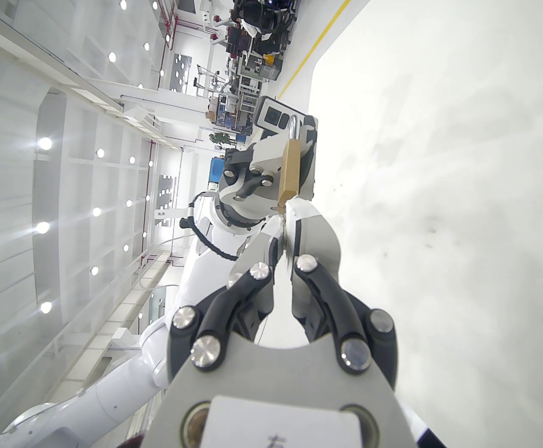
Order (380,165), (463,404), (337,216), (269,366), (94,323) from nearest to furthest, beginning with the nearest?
(269,366) < (463,404) < (380,165) < (337,216) < (94,323)

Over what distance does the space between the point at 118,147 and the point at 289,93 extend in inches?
164.28

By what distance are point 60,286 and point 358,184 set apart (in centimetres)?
496.0

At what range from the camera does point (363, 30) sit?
0.363 metres

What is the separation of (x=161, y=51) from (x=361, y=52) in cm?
737.5

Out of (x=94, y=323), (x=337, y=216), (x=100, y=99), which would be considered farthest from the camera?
(x=94, y=323)

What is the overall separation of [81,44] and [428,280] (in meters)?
5.056

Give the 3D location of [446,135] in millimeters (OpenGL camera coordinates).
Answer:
(179, 82, -208)

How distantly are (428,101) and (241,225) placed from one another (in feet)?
0.870

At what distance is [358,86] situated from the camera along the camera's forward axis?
1.199ft

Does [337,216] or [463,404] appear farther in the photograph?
[337,216]

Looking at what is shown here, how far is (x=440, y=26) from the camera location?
21.9cm

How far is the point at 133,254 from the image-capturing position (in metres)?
5.552

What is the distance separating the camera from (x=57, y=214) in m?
3.032

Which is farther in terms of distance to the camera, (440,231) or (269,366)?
(440,231)

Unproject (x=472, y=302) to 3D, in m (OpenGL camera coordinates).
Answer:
(0.174, -0.080, -0.171)

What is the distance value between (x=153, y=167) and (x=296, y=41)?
5082 millimetres

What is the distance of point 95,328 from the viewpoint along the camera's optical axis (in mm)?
4051

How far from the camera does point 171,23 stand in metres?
5.241

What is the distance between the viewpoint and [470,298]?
172 millimetres

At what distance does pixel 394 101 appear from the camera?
28.3 cm

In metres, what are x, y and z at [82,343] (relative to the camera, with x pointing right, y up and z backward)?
(-3.822, -2.566, -3.594)

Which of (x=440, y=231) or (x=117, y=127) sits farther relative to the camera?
(x=117, y=127)
